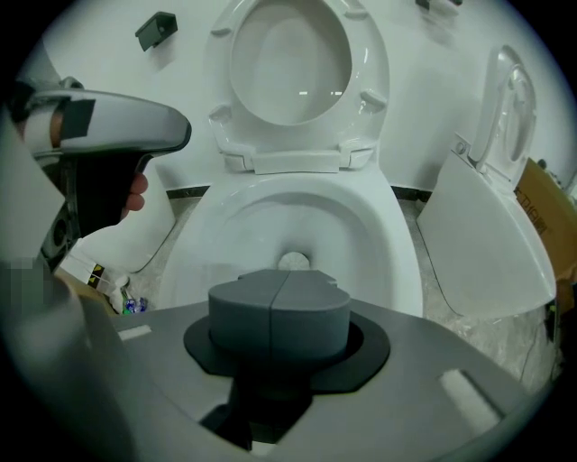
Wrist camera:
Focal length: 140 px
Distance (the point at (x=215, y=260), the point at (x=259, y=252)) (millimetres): 135
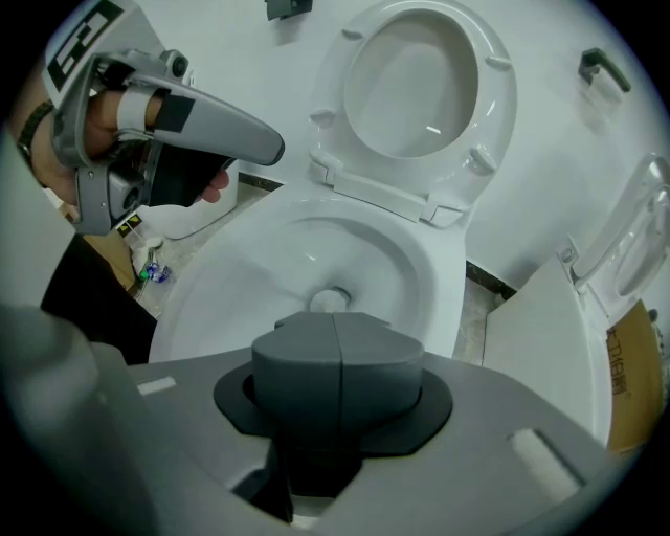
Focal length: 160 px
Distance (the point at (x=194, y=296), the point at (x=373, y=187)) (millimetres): 318
